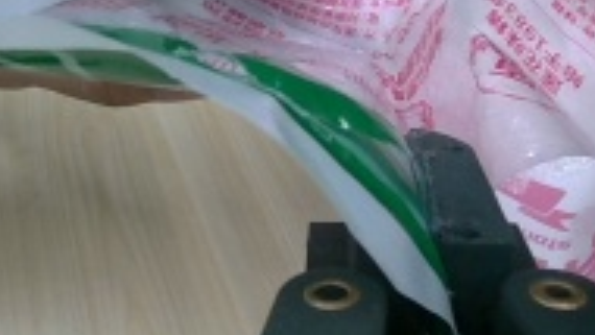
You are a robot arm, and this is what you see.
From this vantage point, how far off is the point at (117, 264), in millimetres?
~305 mm

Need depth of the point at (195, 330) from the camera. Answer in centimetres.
~28.3 cm

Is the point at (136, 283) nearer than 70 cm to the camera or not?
yes

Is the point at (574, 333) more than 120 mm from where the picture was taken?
no

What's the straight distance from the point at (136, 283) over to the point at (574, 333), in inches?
~10.0 in

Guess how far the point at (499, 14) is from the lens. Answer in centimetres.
~13.8 cm

